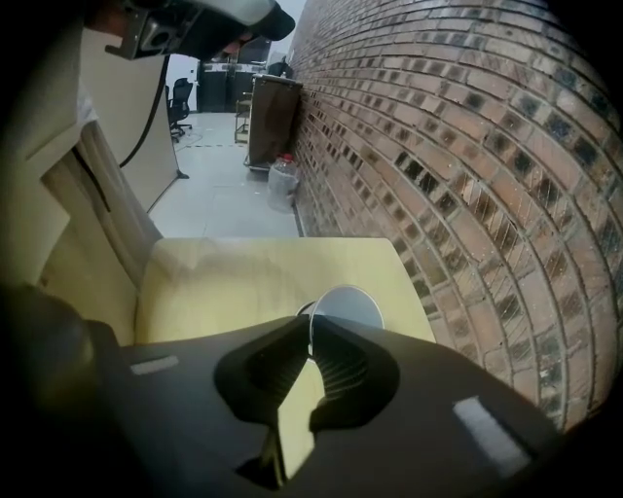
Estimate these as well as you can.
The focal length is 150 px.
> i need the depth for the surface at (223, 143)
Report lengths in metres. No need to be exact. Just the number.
1.95
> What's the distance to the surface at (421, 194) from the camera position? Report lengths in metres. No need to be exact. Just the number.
0.32
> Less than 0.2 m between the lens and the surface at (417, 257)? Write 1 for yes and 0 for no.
0
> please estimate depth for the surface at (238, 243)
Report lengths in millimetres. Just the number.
278
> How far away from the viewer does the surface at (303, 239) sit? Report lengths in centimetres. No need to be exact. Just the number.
33
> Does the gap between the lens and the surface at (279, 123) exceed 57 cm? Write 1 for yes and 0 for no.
1
